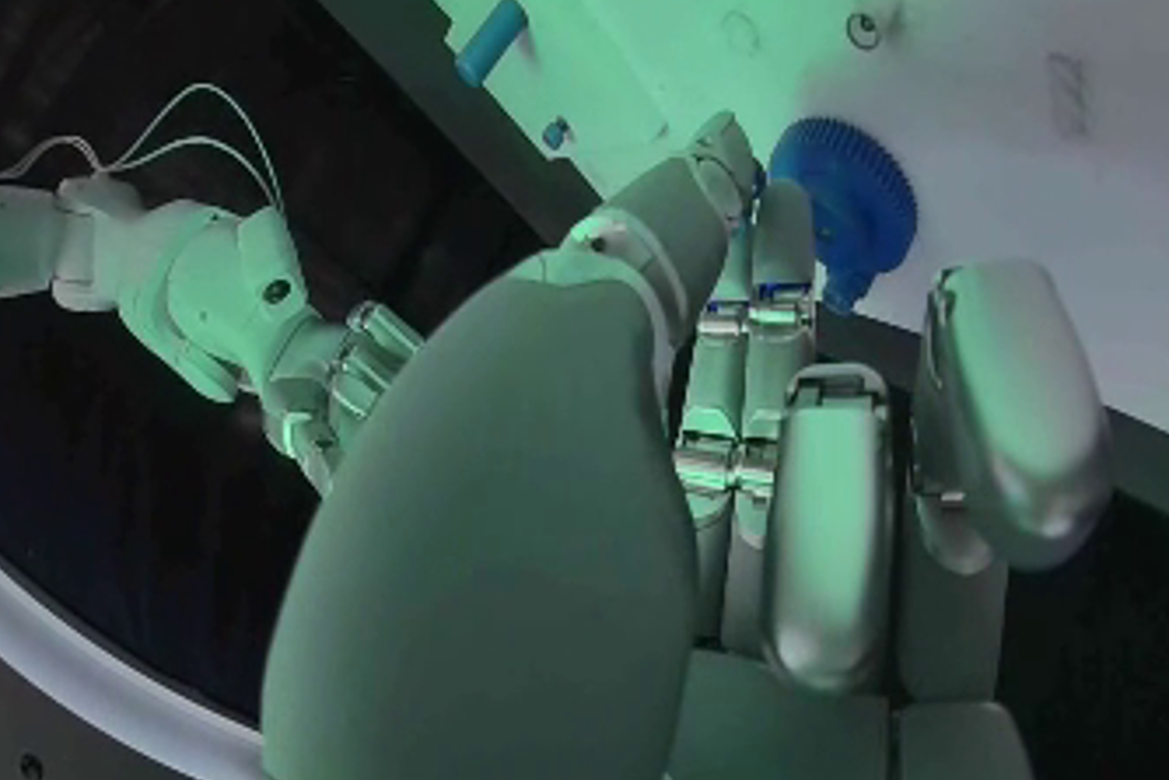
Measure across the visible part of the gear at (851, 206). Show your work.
Actual span ≈ 5.3 cm
Edge pixels: (814, 118), (881, 275)
Span in pixels = √((881 − 814)² + (275 − 118)²) = 171 px
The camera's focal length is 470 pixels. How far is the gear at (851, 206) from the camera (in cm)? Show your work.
Depth = focal length × actual span ÷ span in pixels = 470 × 5.3 ÷ 171 = 14.6 cm
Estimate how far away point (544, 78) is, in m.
0.245
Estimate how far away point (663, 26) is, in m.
0.165
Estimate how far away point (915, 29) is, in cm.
9.8
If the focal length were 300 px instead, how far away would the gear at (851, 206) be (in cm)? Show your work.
Depth = focal length × actual span ÷ span in pixels = 300 × 5.3 ÷ 171 = 9.3 cm
